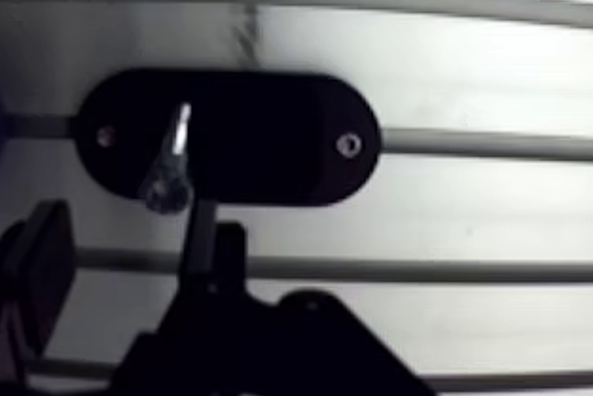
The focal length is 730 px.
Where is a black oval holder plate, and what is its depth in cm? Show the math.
Pixel: (283, 126)
Opposite edges: (74, 132), (379, 142)
Apparent size = √((379 - 74)² + (142 - 132)²) = 305 px
Physical size ≈ 10.4 cm
Depth = focal length × physical size / apparent size = 730 × 10.4 / 305 = 24.9 cm
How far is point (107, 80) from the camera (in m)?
0.244
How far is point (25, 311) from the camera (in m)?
0.141
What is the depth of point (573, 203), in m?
0.258
